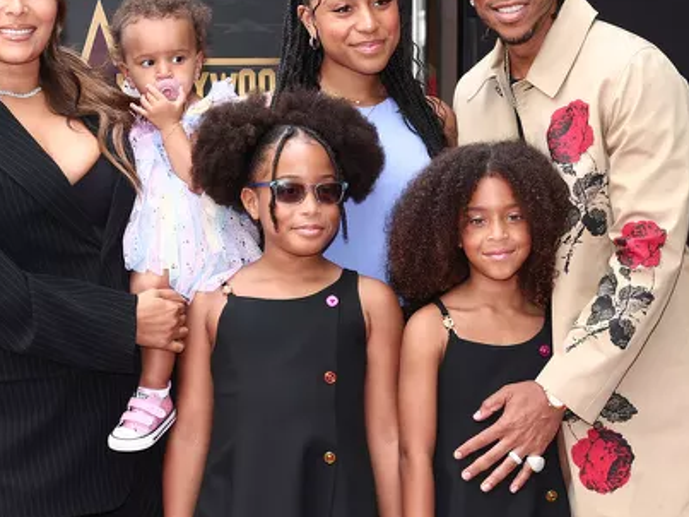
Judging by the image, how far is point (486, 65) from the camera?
383 cm

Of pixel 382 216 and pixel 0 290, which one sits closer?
pixel 0 290

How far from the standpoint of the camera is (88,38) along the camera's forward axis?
18.9ft

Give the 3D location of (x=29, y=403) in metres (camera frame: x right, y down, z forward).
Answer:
(-0.58, 0.27, 3.21)

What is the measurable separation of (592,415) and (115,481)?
92 centimetres

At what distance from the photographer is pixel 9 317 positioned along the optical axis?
312cm

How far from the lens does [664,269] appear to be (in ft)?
11.1

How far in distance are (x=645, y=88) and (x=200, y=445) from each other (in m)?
1.11

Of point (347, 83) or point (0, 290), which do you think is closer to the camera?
point (0, 290)

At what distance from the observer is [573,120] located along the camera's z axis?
352cm

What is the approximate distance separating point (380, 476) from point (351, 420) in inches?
4.9

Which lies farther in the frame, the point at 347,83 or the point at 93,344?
the point at 347,83

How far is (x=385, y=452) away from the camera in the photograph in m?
3.39

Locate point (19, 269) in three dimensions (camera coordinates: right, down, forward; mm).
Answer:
(-590, 20, 3180)

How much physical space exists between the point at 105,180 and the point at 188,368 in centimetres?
40

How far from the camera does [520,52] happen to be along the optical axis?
365 cm

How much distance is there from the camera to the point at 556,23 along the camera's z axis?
3.60 meters

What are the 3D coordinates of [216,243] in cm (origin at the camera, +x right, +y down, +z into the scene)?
(-27, -3, 376)

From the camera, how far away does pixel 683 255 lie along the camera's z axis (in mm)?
3466

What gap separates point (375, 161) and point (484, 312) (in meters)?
0.38

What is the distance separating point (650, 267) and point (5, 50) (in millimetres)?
1294
